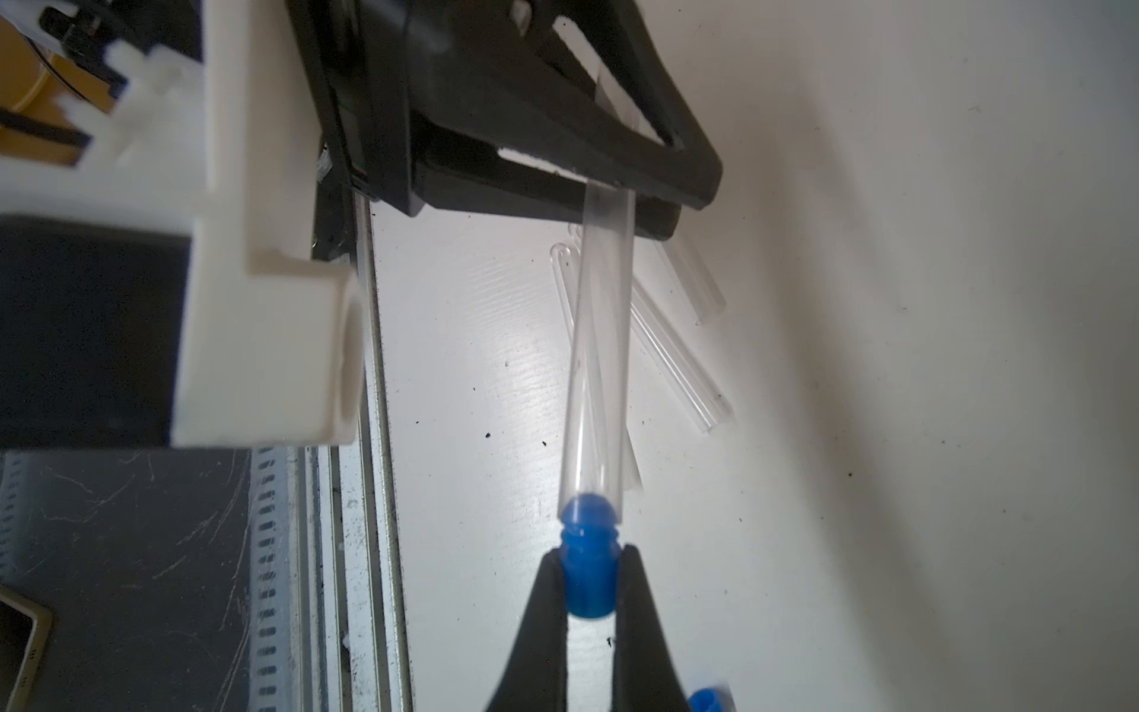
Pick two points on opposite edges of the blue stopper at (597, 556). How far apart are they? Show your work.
Physical size ≈ 1.2 cm
Opposite edges: (560, 556), (619, 556)
Apparent size = 619 − 560 = 59 px
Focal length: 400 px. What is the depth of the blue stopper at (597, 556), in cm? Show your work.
Distance = focal length × physical size / apparent size = 400 × 1.2 / 59 = 8.1 cm
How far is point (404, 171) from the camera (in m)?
0.106
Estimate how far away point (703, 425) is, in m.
0.216
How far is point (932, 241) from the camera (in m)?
0.199
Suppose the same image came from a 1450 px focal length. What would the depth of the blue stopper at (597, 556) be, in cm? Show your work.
Distance = focal length × physical size / apparent size = 1450 × 1.2 / 59 = 29.5 cm
